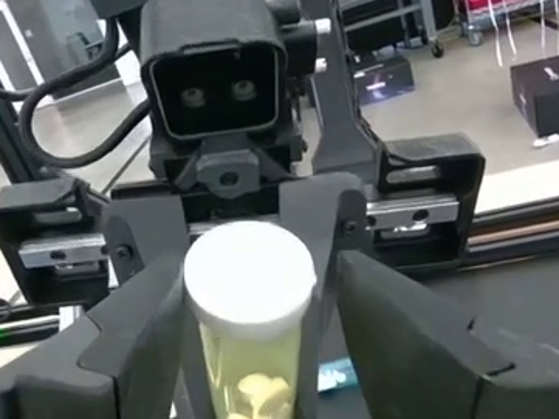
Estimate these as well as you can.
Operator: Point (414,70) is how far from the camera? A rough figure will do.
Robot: ~398cm
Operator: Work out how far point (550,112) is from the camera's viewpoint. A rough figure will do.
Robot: ~254cm
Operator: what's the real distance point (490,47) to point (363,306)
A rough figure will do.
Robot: ~426cm
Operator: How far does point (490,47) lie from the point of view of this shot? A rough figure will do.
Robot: ~388cm
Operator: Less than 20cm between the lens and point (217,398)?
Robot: yes
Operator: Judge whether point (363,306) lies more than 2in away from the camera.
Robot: yes
